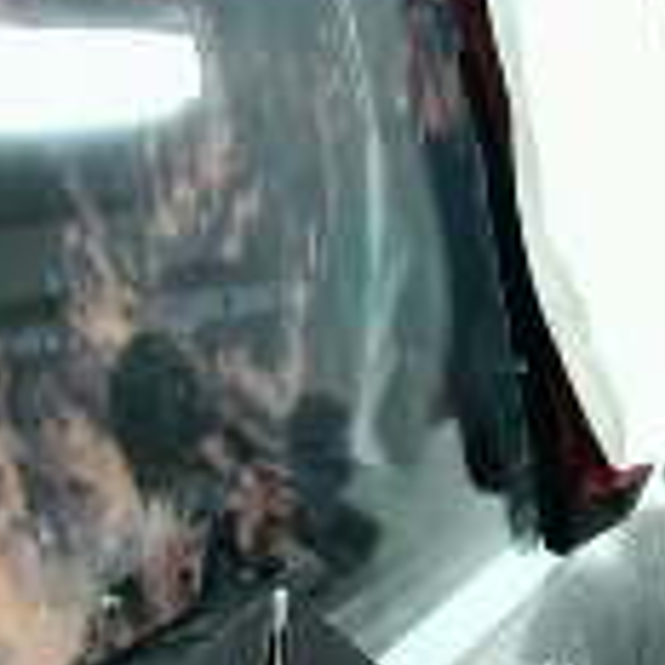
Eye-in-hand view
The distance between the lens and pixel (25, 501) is 503 mm.
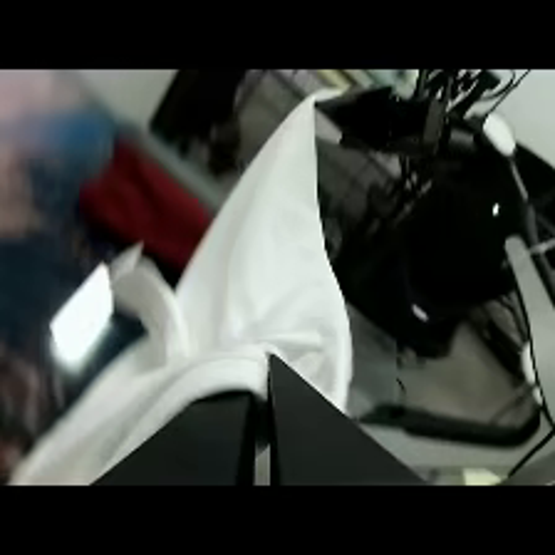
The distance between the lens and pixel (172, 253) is 1026 mm.
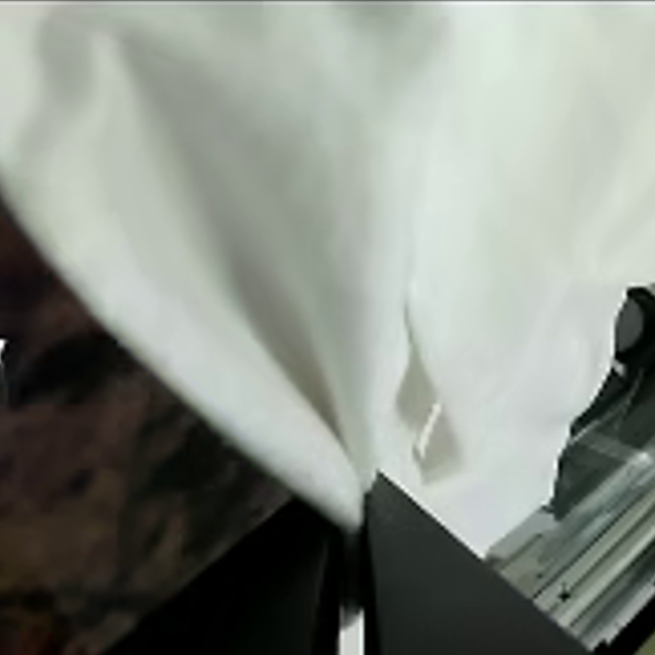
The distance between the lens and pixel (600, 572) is 558 mm.
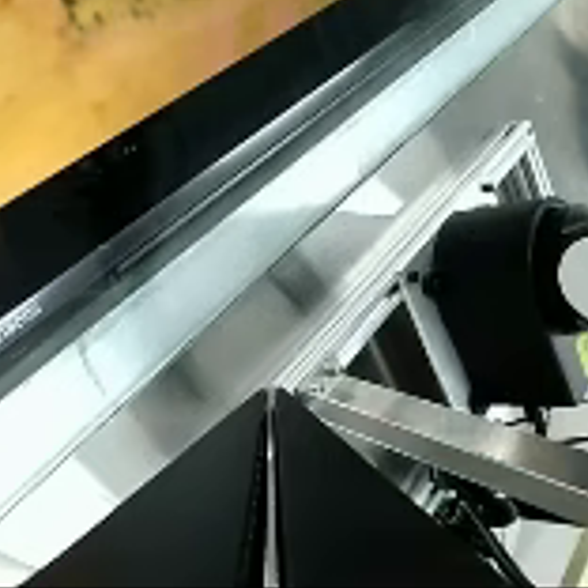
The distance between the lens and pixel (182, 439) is 469 mm.
